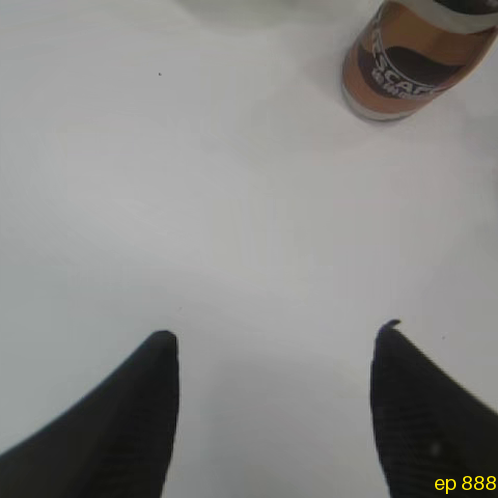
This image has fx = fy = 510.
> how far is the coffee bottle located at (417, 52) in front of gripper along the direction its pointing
0.160 m.
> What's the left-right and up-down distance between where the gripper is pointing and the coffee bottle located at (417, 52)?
0.069 m right, 0.065 m up.
